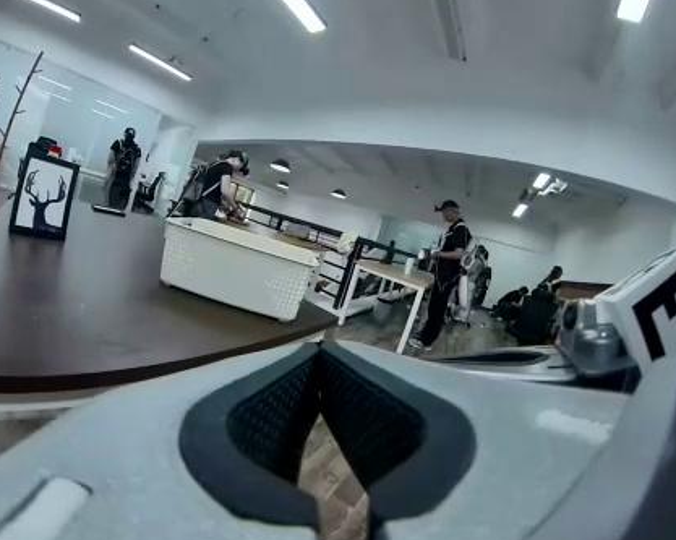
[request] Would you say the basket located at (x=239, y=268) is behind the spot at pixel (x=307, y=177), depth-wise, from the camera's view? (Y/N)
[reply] N
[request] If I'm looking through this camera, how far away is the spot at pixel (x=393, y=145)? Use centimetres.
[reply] 262 centimetres
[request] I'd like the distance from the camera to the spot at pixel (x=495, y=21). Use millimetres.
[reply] 1485 millimetres
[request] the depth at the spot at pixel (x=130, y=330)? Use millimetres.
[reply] 296 millimetres
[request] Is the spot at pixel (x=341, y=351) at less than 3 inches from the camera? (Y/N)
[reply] N
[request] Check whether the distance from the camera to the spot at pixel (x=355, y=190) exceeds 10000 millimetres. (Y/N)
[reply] N
